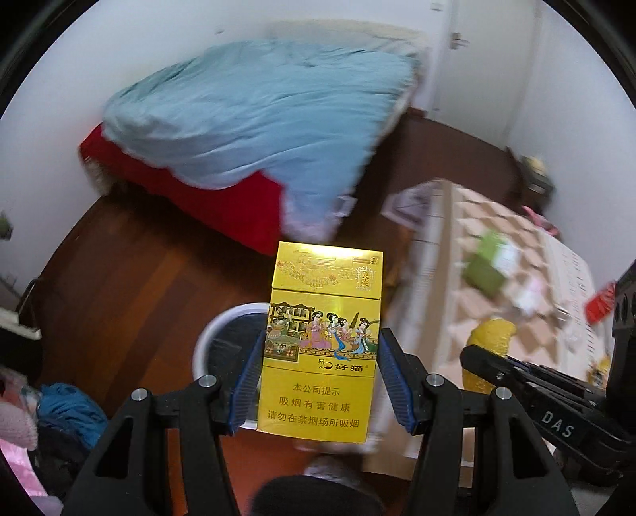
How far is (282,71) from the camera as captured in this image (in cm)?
80.5

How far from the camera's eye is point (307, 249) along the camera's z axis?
0.419ft

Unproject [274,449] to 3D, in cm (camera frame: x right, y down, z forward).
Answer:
(-12.8, 50.5, 53.6)

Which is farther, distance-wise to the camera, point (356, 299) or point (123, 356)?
point (123, 356)

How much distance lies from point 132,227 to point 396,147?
168.2cm

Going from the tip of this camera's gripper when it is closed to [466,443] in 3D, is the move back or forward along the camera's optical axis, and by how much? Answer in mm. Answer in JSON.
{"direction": "forward", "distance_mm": 77}

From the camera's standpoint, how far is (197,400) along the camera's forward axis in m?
0.066

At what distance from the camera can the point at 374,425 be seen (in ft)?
0.790

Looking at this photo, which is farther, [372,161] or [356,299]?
[372,161]

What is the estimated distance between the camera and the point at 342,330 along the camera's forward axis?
0.380 feet

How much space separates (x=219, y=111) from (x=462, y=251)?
61.9cm

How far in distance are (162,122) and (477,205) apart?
883mm

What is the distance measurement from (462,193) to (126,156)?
1267 mm

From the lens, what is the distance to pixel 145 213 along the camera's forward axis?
3.404 ft

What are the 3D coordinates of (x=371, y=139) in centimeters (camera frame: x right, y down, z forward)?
(11.6, -29.2, 48.5)

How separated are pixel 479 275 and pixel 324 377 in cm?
32.6

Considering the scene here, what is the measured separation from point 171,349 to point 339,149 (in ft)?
2.552

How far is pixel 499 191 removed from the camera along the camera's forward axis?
130.4cm

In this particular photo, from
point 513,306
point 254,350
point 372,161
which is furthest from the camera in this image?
point 372,161

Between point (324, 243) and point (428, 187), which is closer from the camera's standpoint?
point (428, 187)

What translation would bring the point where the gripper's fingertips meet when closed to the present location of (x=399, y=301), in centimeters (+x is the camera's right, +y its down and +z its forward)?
(14.2, 2.2, 28.8)

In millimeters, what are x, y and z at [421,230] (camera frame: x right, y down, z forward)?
(210, -80, 469)

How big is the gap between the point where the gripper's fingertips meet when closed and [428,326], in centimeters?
23.1

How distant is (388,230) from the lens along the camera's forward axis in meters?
1.002

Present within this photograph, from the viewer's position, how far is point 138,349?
2.166ft

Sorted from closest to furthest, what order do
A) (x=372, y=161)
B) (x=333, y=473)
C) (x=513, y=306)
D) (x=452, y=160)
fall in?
(x=513, y=306)
(x=333, y=473)
(x=372, y=161)
(x=452, y=160)

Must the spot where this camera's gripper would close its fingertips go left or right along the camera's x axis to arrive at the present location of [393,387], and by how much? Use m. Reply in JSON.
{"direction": "right", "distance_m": 0.029}
